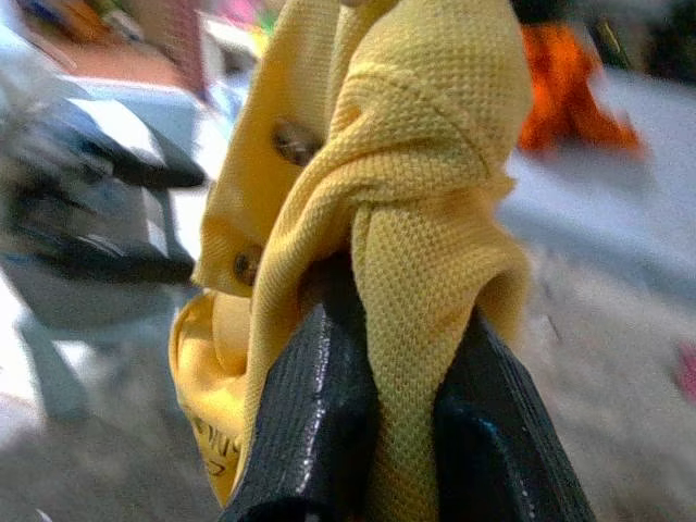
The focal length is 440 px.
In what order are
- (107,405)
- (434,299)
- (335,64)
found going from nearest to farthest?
(434,299), (335,64), (107,405)

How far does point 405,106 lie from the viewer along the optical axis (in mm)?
63

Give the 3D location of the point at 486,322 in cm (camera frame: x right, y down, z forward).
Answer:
(2.1, 1.0, 6.7)

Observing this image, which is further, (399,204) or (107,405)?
(107,405)

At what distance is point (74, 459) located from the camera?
92.5 cm

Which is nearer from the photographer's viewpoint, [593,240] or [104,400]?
[593,240]

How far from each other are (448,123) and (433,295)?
0.079ft

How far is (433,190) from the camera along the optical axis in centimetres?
6.3

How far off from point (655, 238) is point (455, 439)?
50.7cm

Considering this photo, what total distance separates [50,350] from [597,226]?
99.4 centimetres

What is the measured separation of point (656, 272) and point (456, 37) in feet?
1.615

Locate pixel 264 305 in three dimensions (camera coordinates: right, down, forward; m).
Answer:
(-0.016, 0.010, 0.086)

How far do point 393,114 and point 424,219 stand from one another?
16 millimetres

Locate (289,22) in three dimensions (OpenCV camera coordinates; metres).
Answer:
(-0.013, -0.051, 0.096)

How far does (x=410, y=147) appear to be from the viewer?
0.211 feet

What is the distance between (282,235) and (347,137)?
0.022 m

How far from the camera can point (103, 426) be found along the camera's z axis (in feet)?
3.211

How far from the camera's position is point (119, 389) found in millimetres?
1047

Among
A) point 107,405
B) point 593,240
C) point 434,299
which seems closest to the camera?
point 434,299

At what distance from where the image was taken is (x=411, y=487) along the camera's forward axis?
59mm

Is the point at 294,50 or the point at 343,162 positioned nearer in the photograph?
the point at 343,162

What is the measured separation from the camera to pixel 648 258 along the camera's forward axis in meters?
0.448

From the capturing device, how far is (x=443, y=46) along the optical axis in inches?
2.52
